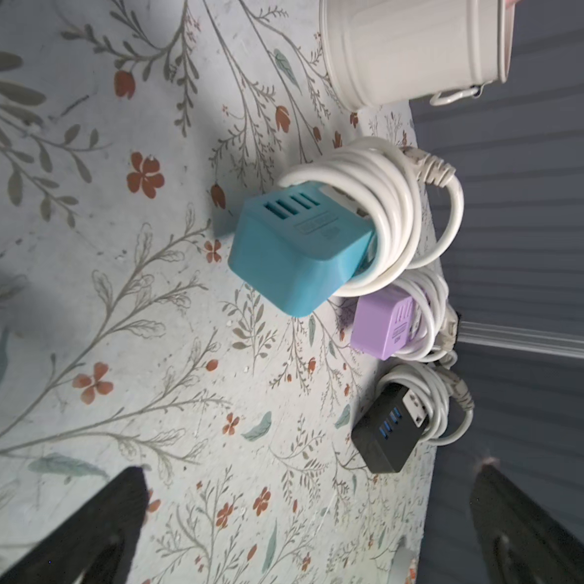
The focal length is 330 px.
[request] The smooth teal power strip at column 303, row 239 is the destination. Which way should the black power strip at column 391, row 425 be pushed: left or right?
[reply] left
[request] The smooth teal power strip at column 303, row 239 is where the black power strip at column 391, row 425 needs to go. Does it have to move closer to the camera or farther from the camera?
[reply] closer
[request] Is the purple power strip at column 388, row 306 a place that the smooth teal power strip at column 303, row 239 reaches by moving closer to the camera or farther from the camera?
[reply] farther
[request] If the robot picked up the purple power strip at column 388, row 306 and carried it over to the black power strip at column 391, row 425, would it move up or down in the image?
[reply] down
[request] Within the camera frame, is the smooth teal power strip at column 303, row 239 situated up or down from the black power strip at column 391, row 425?
[reply] up
[request] Does the black power strip at column 391, row 425 come in wider than 2.6 cm? (Y/N)
[reply] Y
[request] With the gripper camera view in mind, would the smooth teal power strip at column 303, row 239 be wider than 14 cm? (Y/N)
[reply] N
